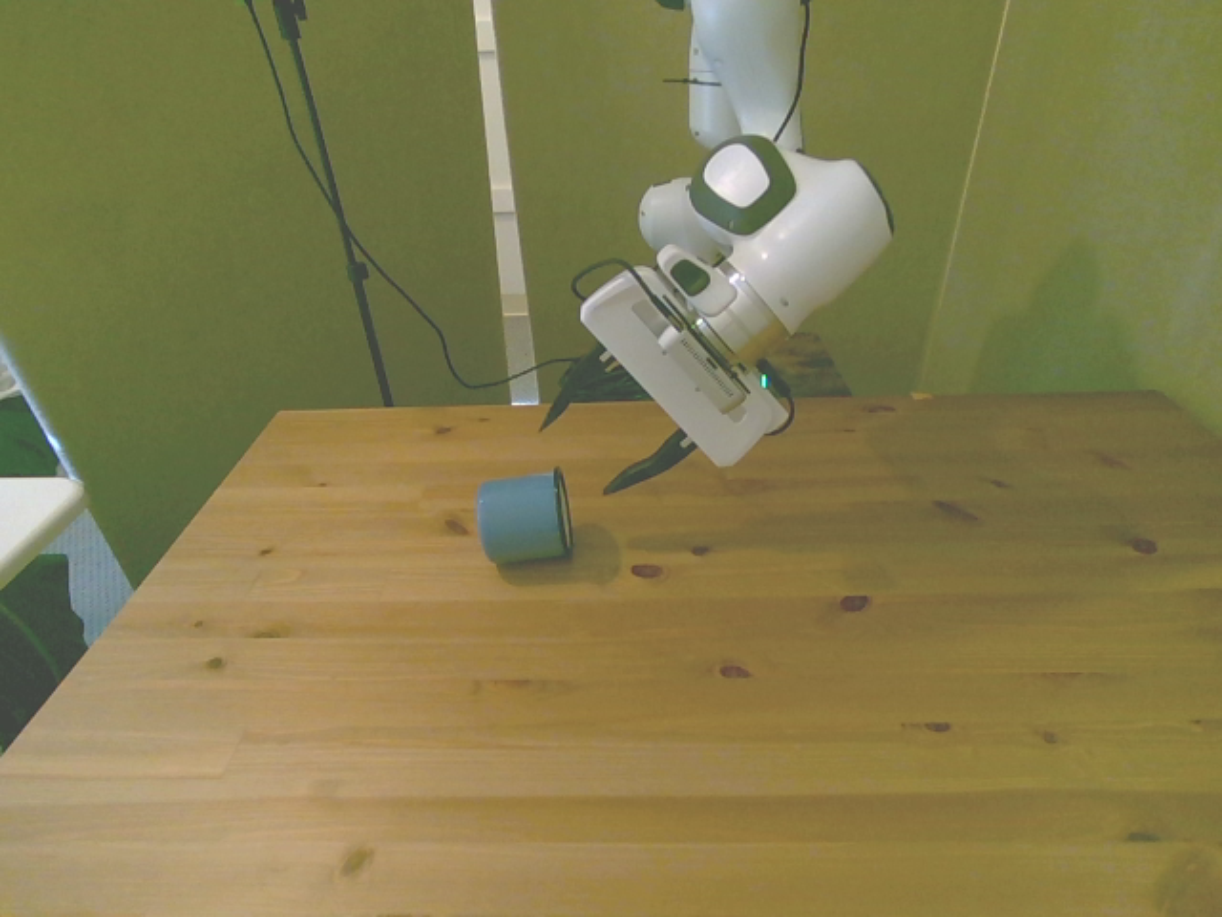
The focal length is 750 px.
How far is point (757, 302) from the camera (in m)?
0.614
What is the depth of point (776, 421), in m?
0.688
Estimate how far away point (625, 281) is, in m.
0.631
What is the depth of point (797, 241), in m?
0.602
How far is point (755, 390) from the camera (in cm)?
66.5
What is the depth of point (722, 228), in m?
0.642
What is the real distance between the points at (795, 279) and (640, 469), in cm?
21.6
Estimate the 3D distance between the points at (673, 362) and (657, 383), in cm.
2.3
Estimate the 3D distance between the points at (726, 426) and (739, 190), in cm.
20.1
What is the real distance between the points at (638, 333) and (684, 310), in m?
0.045
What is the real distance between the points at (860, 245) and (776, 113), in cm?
24.8
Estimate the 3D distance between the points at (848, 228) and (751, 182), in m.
0.090
